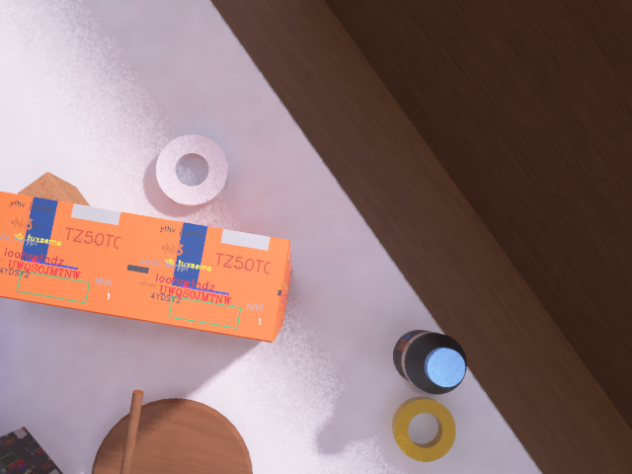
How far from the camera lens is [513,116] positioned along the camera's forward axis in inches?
40.86

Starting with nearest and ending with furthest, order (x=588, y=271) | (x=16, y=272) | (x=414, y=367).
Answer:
(x=16, y=272), (x=414, y=367), (x=588, y=271)

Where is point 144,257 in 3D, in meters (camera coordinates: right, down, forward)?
(-0.092, 0.011, 0.364)

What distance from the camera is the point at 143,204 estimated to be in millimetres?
658

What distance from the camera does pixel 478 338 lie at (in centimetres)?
145.6

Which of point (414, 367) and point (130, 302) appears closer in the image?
point (130, 302)

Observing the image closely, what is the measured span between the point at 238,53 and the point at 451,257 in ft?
2.974

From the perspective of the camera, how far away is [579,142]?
915 mm

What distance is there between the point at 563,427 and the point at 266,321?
1265 millimetres

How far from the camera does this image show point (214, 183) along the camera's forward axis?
2.110 feet

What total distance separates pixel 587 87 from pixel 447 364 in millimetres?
458

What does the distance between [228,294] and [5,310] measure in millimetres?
376

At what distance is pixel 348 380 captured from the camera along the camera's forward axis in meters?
0.647

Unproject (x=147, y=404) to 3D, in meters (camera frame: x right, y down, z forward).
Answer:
(-0.156, 0.155, 0.628)

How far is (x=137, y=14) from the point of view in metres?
0.677

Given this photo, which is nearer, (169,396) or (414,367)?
(414,367)

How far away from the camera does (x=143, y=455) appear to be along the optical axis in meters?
0.621
